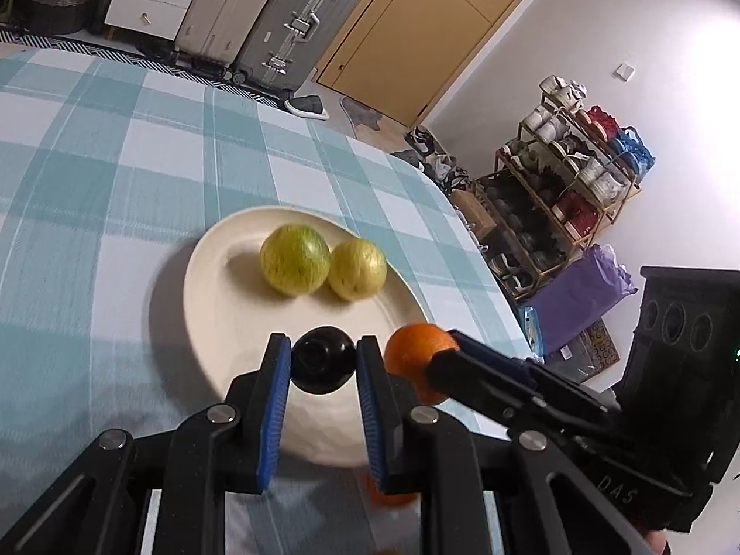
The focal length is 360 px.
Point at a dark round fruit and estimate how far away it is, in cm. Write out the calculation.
Location: (323, 367)
Edge pixels: (323, 326), (323, 394)
Size in pixels = 394 - 326 = 68 px
True size ≈ 2.6 cm
Distance = focal length * true size / size in pixels = 360 * 2.6 / 68 = 13.8 cm
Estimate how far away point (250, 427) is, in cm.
8.0
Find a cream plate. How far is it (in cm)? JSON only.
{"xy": [229, 318], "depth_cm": 22.3}
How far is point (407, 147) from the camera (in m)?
2.181
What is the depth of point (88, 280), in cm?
18.5
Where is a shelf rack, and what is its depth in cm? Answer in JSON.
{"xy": [567, 177], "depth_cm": 144.6}
